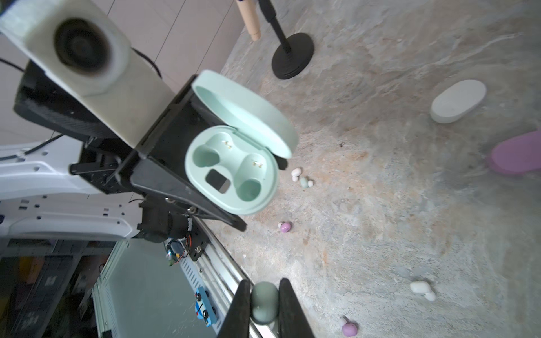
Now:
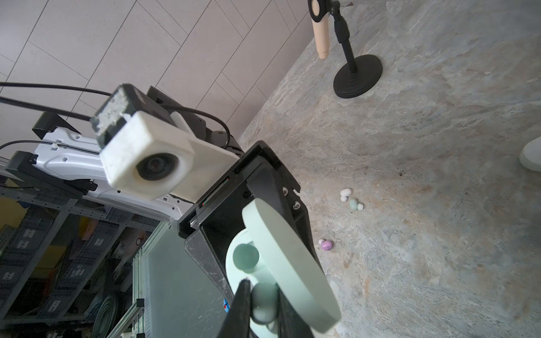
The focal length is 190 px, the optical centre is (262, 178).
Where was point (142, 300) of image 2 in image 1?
[109, 332]
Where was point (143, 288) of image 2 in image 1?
[108, 319]
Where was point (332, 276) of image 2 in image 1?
[295, 255]
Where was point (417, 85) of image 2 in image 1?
[345, 58]
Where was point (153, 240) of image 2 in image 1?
[112, 263]
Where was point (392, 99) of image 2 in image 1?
[325, 74]
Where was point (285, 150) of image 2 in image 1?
hidden
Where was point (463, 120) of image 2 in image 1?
[385, 86]
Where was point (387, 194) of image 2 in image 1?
[332, 166]
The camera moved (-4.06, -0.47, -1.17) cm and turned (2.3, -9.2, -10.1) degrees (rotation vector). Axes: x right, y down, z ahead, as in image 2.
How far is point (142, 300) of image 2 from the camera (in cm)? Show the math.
Same point in image 1: (109, 332)
Lens distortion: small, but non-square pixels can throw off triangulation
Depth ≈ 72.1 cm
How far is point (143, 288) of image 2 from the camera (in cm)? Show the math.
Same point in image 1: (108, 319)
Lens distortion: small, but non-square pixels can throw off triangulation
Depth ≈ 76.2 cm
